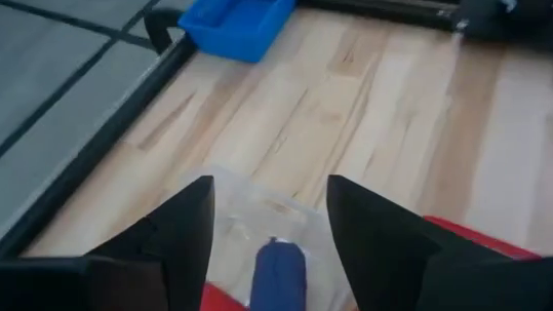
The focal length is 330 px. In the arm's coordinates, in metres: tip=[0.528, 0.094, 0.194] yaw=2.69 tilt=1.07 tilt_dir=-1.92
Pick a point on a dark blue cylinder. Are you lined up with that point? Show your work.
Dark blue cylinder: at (278, 273)
Where the gripper would land if lowered straight down: (302, 299)
Error right in the image: about -0.015 m
Error up in the image: about 0.018 m
Image right, in the arm's axes = (cos(yaw), sin(yaw)) = (cos(2.69), sin(2.69)) = (-0.900, 0.436)
Image up, in the arm's axes = (-sin(yaw), cos(yaw)) = (-0.436, -0.900)
Move = error right * image right + error up * image up = -0.015 * (-0.900, 0.436) + 0.018 * (-0.436, -0.900) = (0.006, -0.023) m
New position = tip + move = (0.528, 0.094) + (0.006, -0.023) = (0.534, 0.071) m
Distance to move = sqrt(0.006^2 + (-0.023)^2) = 0.024 m
Lined up (within 0.02 m)? 0.024 >= 0.02, so no
